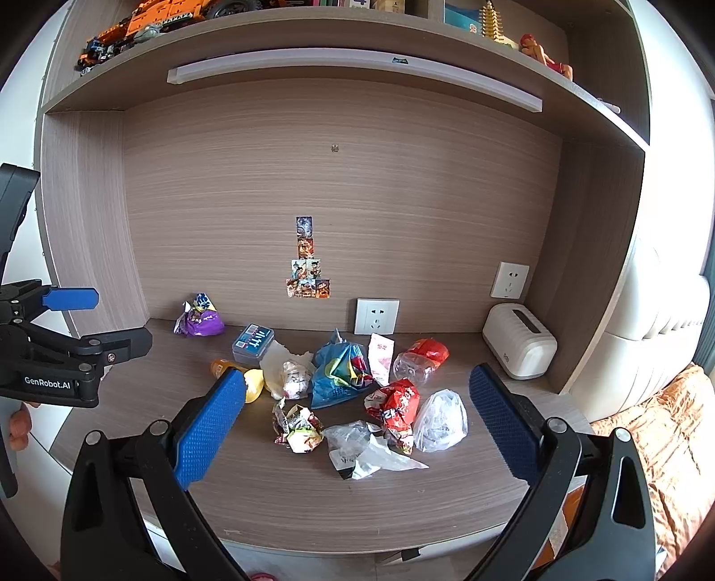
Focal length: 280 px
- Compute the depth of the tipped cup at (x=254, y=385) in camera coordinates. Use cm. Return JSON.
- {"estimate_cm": 39.4}
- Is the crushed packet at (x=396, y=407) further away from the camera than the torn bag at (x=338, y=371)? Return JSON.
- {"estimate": false}
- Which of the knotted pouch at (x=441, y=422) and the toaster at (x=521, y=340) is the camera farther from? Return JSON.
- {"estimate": "toaster"}
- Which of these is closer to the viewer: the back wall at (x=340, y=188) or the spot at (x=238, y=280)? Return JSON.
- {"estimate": "back wall at (x=340, y=188)"}
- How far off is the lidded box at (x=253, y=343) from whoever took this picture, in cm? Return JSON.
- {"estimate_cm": 47.4}
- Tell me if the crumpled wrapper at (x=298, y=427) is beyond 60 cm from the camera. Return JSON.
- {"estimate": false}
